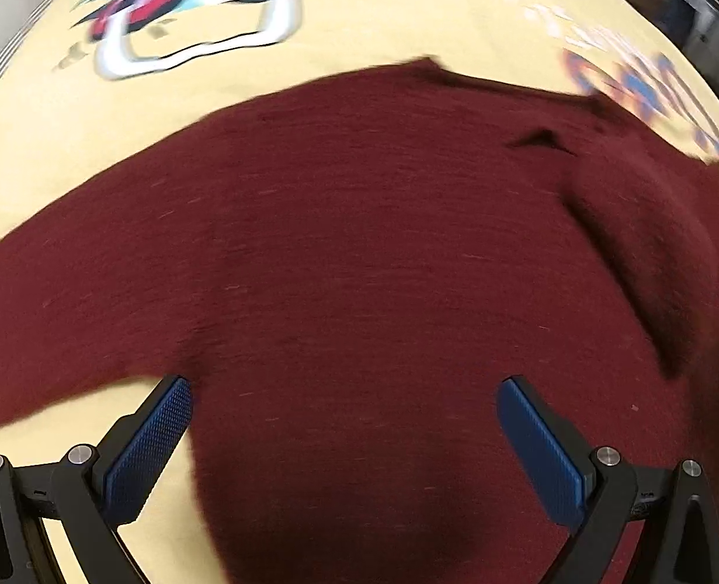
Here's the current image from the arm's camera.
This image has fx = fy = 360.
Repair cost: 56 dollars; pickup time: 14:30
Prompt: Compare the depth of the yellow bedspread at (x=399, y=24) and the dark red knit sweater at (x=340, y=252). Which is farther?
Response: yellow bedspread

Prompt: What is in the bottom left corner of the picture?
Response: It is a black gripper finger with a blue pad.

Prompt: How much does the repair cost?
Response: 56 dollars

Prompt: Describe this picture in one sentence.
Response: A dark red long-sleeved knit top lies spread out on a pale yellow printed cloth, with two blue-padded gripper fingers reaching in from the bottom.

